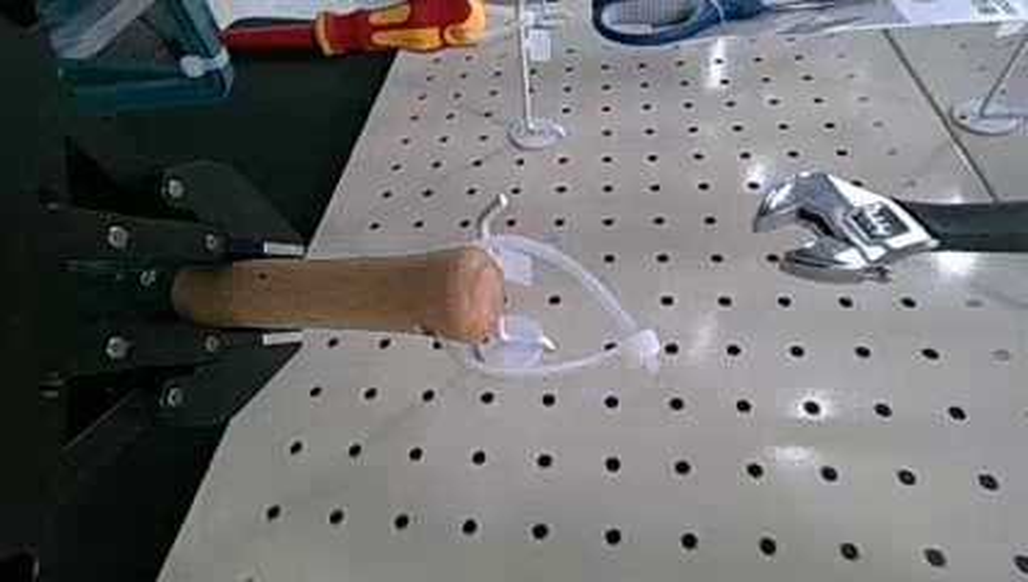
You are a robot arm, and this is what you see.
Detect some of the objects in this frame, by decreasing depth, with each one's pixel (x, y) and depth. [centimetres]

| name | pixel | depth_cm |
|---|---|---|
| metal pegboard hook | [529, 132] | 36.8 |
| metal pegboard hook | [987, 117] | 33.1 |
| metal pegboard hook | [539, 338] | 26.1 |
| adjustable wrench | [861, 234] | 17.2 |

